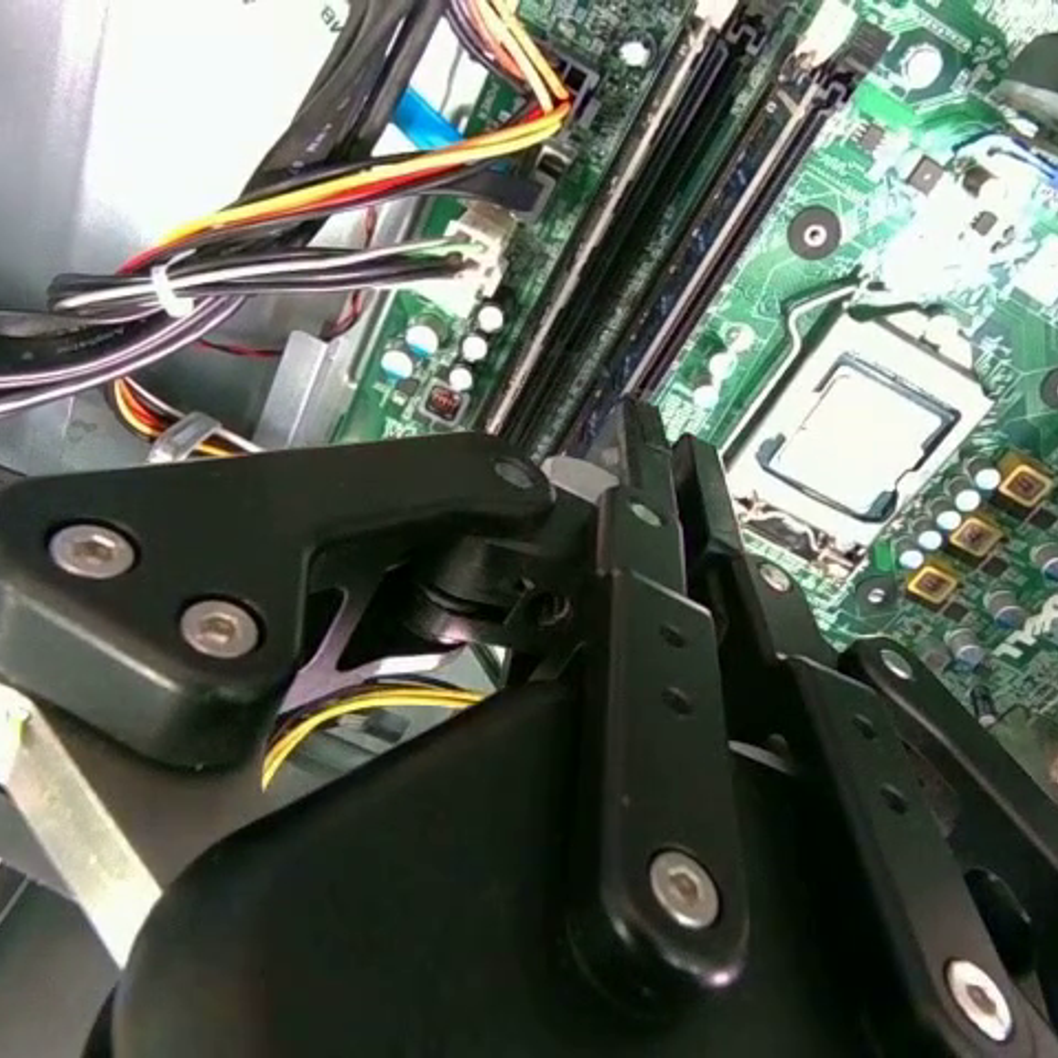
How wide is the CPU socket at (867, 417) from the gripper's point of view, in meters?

Close to 0.055 meters.

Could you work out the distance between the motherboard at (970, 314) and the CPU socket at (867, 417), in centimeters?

I'd say 3.4 centimeters.

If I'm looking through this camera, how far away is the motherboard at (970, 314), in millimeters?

I'd estimate 207 millimeters.

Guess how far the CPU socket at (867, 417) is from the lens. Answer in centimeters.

Looks like 21.8 centimeters.

